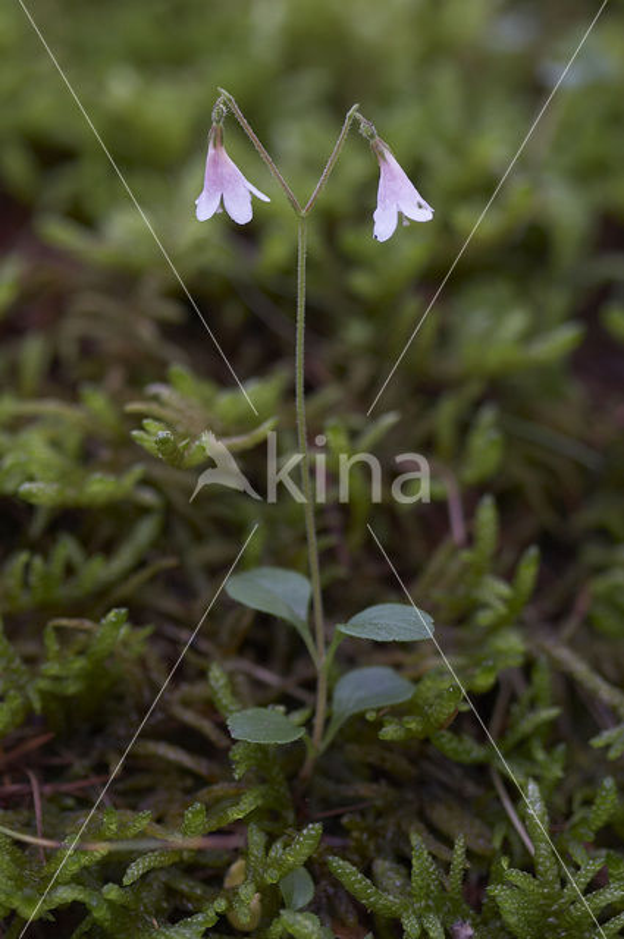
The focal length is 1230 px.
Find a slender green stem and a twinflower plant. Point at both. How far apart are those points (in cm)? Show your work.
Slender green stem: pixel (301, 399), depth ≈ 12.5 cm
Twinflower plant: pixel (284, 581), depth ≈ 13.8 cm
Gap across the image ≈ 2.0 cm
Depth gap = 13.8 - 12.5 = 1.3 cm
Total distance = √(gap across the image² + depth gap²) = √(2.0² + 1.3²) = 2.4 cm
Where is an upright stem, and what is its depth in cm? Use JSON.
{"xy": [309, 490], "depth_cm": 12.9}
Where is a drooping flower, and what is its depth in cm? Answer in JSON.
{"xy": [395, 195], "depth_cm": 12.8}
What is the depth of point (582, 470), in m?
0.180
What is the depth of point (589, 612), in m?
0.159
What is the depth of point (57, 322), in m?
0.189
